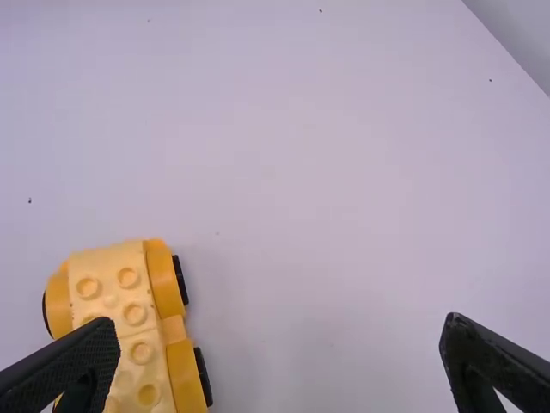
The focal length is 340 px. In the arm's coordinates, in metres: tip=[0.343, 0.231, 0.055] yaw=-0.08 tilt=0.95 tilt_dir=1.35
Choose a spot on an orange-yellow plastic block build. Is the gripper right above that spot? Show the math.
Orange-yellow plastic block build: at (125, 283)
Spot straight below the gripper: (246, 359)
Offset right in the picture: about -0.057 m
Offset up in the picture: about 0.027 m
Picture right, in the arm's axes = (cos(yaw), sin(yaw)) = (cos(-0.08), sin(-0.08)) = (0.997, -0.080)
Picture up, in the arm's axes = (-sin(yaw), cos(yaw)) = (0.080, 0.997)
Move = offset right * picture right + offset up * picture up = -0.057 * (0.997, -0.080) + 0.027 * (0.080, 0.997) = (-0.055, 0.031) m
New position = tip + move = (0.343, 0.231) + (-0.055, 0.031) = (0.288, 0.262) m
Length of the move = sqrt((-0.055)^2 + 0.031^2) = 0.063 m
Lined up (within 0.02 m)? 0.063 >= 0.02, so no
